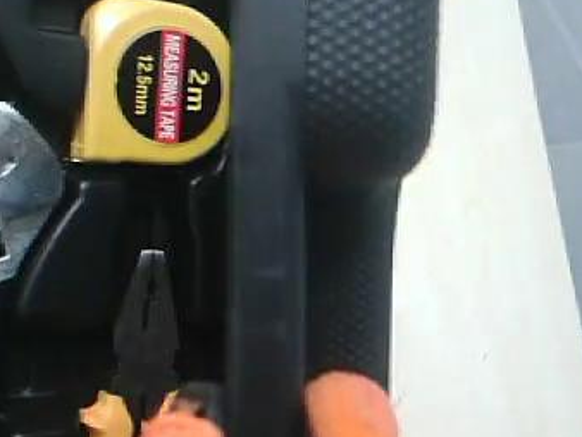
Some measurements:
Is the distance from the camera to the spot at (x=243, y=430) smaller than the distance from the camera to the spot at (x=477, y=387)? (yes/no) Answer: yes
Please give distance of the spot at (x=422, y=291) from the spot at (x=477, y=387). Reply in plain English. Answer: It's about 63mm.
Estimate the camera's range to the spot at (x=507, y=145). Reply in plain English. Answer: Maybe 440mm.
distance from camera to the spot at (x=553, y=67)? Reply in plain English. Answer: It's roughly 526mm from the lens.
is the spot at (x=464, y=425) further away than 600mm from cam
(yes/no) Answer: no
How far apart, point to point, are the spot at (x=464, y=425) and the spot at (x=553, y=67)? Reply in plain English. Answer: Around 233mm.
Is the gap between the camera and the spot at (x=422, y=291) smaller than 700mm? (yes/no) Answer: yes
